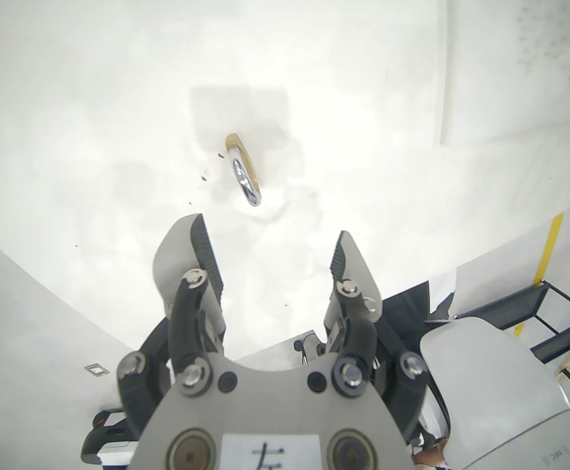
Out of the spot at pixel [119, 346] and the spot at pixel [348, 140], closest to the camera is the spot at pixel [348, 140].
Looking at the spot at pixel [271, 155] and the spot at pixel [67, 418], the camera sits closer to the spot at pixel [271, 155].
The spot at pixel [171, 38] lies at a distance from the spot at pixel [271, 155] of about 9.8 centimetres.
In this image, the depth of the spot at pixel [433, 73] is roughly 15.5 centimetres.
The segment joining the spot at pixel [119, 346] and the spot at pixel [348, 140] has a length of 161.0 centimetres.
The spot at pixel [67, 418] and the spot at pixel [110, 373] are 88.2 centimetres apart.
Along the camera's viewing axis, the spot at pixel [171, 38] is 12.6 centimetres out.
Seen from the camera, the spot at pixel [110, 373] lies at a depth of 132.0 centimetres.
